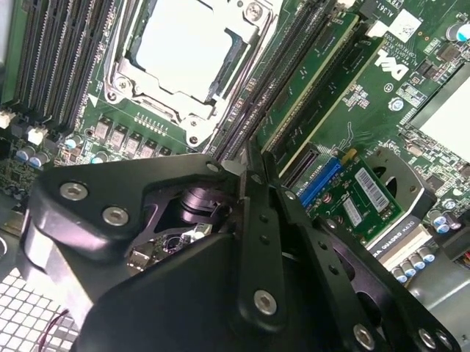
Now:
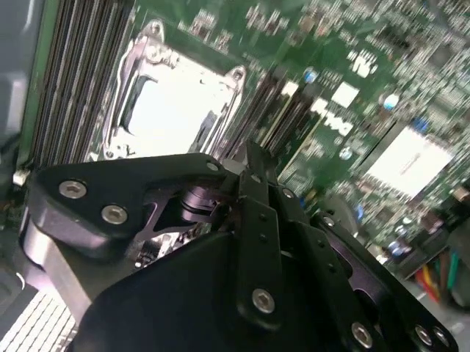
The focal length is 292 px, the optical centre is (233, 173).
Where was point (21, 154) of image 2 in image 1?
[6, 93]
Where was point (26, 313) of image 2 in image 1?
[6, 282]
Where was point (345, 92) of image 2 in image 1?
[405, 21]
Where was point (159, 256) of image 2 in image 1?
hidden
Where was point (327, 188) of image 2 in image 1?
[369, 148]
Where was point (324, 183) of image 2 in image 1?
[365, 142]
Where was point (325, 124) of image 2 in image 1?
[376, 64]
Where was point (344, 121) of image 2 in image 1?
[398, 62]
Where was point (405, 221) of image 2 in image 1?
[454, 192]
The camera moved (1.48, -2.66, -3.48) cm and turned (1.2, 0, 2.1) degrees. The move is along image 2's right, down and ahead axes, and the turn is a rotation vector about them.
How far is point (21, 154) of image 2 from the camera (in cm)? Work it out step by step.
Same point in image 1: (6, 93)
Lens distortion: small
Corrected for the turn = (6, 93) rotated by (-1.2, 0, -2.1) degrees = (5, 108)
Shift in y = 108 - 154 = -46 px
Pixels from centre = 108 - 173 = -65 px
Depth = (focal length · move down - pixels from centre · move ahead) / shift = (292 · (-2.66) - (-65) · (-3.48)) / (-46) = (-776.72 - 226.2) / (-46) = -1002.92 / (-46) = 21.8 cm
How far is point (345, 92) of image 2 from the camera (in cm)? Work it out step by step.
Same point in image 1: (405, 21)
Lens distortion: small
Corrected for the turn = (405, 21) rotated by (-1.2, 0, -2.1) degrees = (398, 23)
Shift in y = 23 - 92 = -69 px
Pixels from centre = 23 - 173 = -150 px
Depth = (focal length · move down - pixels from centre · move ahead) / shift = (292 · (-2.66) - (-150) · (-3.48)) / (-69) = (-776.72 - 522) / (-69) = -1298.72 / (-69) = 18.8 cm
